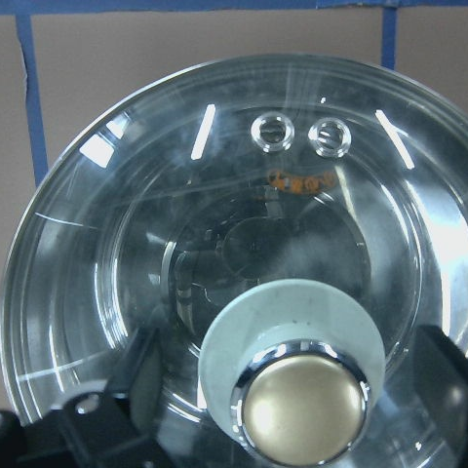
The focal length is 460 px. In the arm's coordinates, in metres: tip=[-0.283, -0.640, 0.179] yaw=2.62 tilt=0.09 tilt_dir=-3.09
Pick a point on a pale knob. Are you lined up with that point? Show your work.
Pale knob: pixel (299, 396)
Spot straight below the gripper: (286, 343)
Gap right in the picture ≈ 0.002 m
Gap up in the picture ≈ -0.008 m
Picture right, in the arm's axes = (cos(yaw), sin(yaw)) = (cos(2.62), sin(2.62)) = (-0.867, 0.498)
Picture up, in the arm's axes = (-sin(yaw), cos(yaw)) = (-0.498, -0.867)
Move = gap right × picture right + gap up × picture up = 0.002 × (-0.867, 0.498) + (-0.008) × (-0.498, -0.867) = (0.002, 0.008) m
Target = tip + move = (-0.283, -0.640) + (0.002, 0.008) = (-0.281, -0.632) m
Distance to move = √(0.002² + 0.008²) = 0.008 m
Lined up (within 0.02 m)? 0.008 < 0.02, so yes
